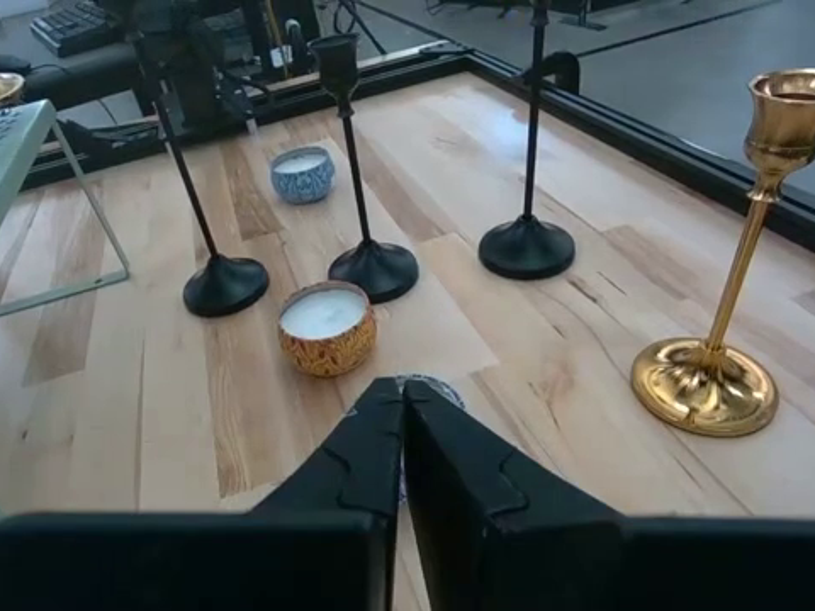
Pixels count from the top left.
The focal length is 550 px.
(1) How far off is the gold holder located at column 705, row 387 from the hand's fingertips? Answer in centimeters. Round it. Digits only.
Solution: 23
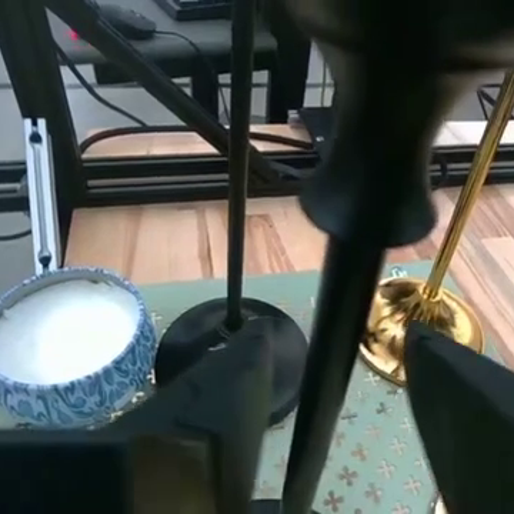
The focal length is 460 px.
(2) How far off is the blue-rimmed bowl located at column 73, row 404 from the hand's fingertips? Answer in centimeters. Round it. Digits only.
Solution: 11
